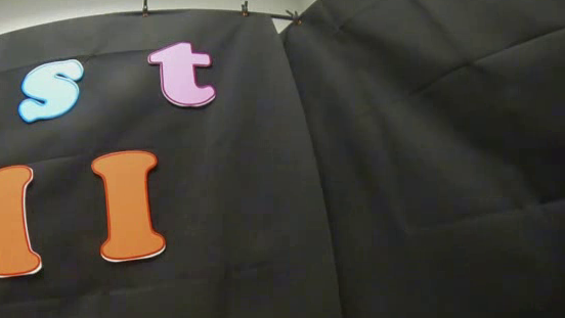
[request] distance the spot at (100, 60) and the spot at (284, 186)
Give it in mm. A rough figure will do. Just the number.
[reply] 692
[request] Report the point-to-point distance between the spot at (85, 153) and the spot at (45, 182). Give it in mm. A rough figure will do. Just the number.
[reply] 129
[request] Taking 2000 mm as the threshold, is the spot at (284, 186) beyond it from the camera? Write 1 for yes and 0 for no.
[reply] 0
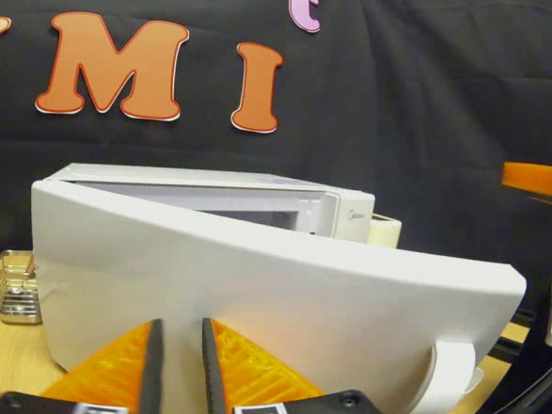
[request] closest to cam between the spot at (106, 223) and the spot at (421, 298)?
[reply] spot at (421, 298)
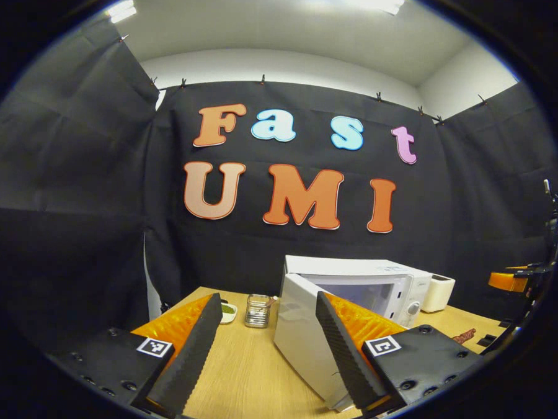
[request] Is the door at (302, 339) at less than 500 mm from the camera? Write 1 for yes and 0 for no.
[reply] 1
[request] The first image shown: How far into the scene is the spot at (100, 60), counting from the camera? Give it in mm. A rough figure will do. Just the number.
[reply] 838
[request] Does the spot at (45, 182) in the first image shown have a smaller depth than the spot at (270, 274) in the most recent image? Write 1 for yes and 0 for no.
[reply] 1
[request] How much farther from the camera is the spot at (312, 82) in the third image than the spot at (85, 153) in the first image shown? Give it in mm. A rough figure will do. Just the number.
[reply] 329
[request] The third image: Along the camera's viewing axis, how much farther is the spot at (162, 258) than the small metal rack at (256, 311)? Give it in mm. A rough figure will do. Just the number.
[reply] 309
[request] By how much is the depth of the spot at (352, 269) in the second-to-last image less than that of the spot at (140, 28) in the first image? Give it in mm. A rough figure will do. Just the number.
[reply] 827
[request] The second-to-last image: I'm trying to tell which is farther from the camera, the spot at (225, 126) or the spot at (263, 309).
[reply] spot at (225, 126)
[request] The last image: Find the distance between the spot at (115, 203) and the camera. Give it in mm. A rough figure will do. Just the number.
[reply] 624
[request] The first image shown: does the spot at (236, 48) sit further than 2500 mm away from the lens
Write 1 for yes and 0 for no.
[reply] 0
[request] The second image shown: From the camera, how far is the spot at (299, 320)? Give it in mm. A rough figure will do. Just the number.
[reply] 130
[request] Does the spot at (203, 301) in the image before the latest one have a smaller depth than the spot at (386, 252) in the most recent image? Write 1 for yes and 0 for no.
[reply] 1
